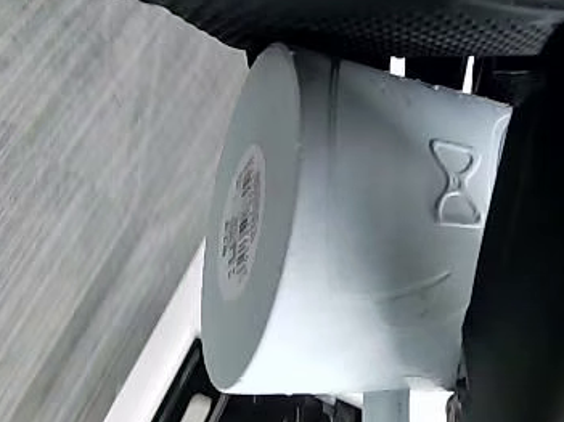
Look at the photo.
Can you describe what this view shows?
A pale, light grey-blue container, like a cup or pot, lies sideways in front of the camera with its base facing left. Dark gripper parts are visible along the top and right edges. A grey, streaky surface fills the left side, with some black and white items near the bottom.
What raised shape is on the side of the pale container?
An hourglass-like outline
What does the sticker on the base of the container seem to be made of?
Paper, or something like it
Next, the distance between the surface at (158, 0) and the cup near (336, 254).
roughly 4.2 centimetres
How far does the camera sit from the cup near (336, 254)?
roughly 7.1 centimetres
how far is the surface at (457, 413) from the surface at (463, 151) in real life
roughly 4.4 centimetres
